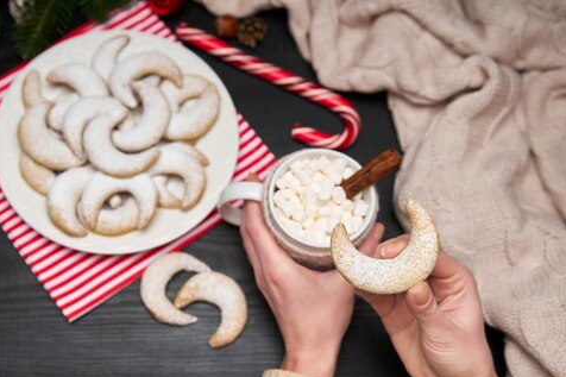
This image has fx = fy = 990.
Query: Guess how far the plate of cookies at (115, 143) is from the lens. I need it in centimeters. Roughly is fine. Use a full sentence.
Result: The plate of cookies at (115, 143) lies at roughly 90 cm from the camera.
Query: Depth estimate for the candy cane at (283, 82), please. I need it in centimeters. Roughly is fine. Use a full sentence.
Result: The camera is separated from the candy cane at (283, 82) by 98 cm.
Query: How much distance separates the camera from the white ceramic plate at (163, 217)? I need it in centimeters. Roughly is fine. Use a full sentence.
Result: The white ceramic plate at (163, 217) sits 93 cm from the camera.
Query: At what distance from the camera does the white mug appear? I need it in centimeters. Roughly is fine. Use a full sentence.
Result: The white mug is at a depth of 84 cm.
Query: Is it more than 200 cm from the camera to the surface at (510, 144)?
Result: Nope
